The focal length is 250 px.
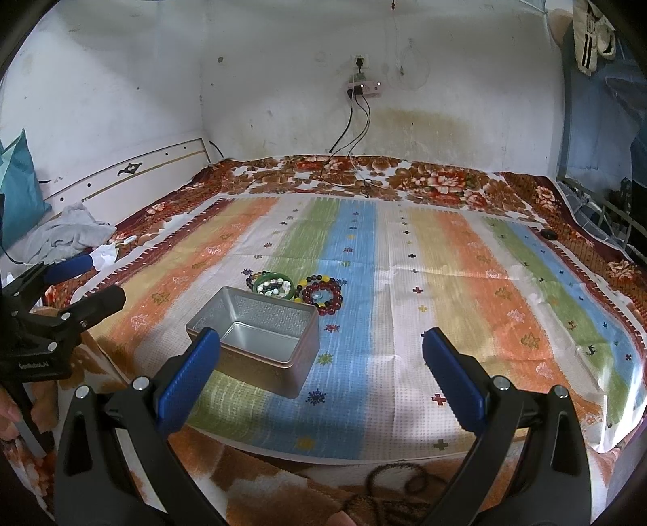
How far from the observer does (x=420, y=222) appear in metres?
0.686

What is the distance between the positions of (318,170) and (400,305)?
930 millimetres

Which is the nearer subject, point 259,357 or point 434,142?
point 259,357

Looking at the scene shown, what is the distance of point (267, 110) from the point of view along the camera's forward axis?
1164mm

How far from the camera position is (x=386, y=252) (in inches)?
21.17

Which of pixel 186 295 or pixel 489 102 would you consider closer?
pixel 186 295

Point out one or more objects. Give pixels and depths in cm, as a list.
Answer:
- floral blanket (404, 178): 100.9 cm

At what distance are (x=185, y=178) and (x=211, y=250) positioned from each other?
875 millimetres

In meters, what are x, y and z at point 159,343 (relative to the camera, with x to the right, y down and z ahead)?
(-0.249, 0.123, 0.305)

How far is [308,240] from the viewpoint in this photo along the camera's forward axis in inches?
23.31

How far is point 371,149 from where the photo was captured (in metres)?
1.160

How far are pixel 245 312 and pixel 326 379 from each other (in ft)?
0.492

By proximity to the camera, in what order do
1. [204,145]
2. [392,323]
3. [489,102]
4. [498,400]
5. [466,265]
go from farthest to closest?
[204,145] > [489,102] > [466,265] > [392,323] > [498,400]

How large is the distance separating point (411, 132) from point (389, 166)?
236mm

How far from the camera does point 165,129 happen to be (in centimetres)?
99.4

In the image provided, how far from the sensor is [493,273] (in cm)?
45.8

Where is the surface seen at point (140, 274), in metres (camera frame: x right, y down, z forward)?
(-0.425, 0.028, 0.464)

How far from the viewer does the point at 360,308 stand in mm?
389
